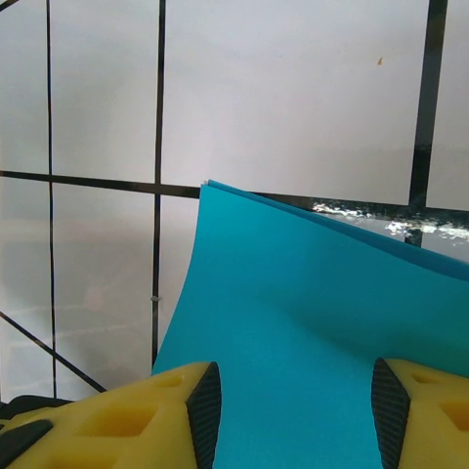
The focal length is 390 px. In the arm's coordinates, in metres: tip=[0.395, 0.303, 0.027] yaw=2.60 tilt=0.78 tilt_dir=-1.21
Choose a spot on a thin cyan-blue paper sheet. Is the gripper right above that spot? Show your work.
Thin cyan-blue paper sheet: pixel (296, 297)
Where the gripper would land: (323, 367)
Offset right in the image: about -0.008 m
Offset up in the image: about 0.019 m
Image right, in the arm's axes = (cos(yaw), sin(yaw)) = (cos(2.60), sin(2.60)) = (-0.857, 0.516)
Image up, in the arm's axes = (-sin(yaw), cos(yaw)) = (-0.516, -0.857)
Move = offset right * image right + offset up * image up = -0.008 * (-0.857, 0.516) + 0.019 * (-0.516, -0.857) = (-0.003, -0.020) m
Goal = tip + move = (0.395, 0.303) + (-0.003, -0.020) = (0.392, 0.283) m
Distance to move = sqrt((-0.003)^2 + (-0.020)^2) = 0.02022 m
Lined up (within 0.02 m)? 0.02022 >= 0.02, so no
